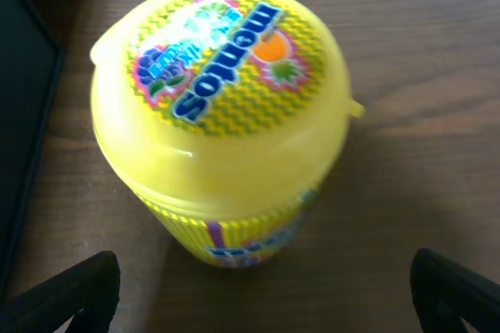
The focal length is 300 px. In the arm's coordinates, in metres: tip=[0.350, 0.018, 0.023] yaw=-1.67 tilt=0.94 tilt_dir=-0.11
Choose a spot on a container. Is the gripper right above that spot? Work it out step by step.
Container: at (224, 106)
Going straight down, the gripper lands at: (259, 275)
Gap right in the picture ≈ -0.008 m
Gap up in the picture ≈ 0.019 m
Picture right, in the arm's axes = (cos(yaw), sin(yaw)) = (cos(-1.67), sin(-1.67)) = (-0.099, -0.995)
Picture up, in the arm's axes = (-sin(yaw), cos(yaw)) = (0.995, -0.099)
Move = gap right * picture right + gap up * picture up = -0.008 * (-0.099, -0.995) + 0.019 * (0.995, -0.099) = (0.020, 0.006) m
Target = tip + move = (0.350, 0.018) + (0.020, 0.006) = (0.370, 0.024) m
Distance to move = sqrt(0.020^2 + 0.006^2) = 0.021 m
Lined up (within 0.02 m)? 0.021 >= 0.02, so no
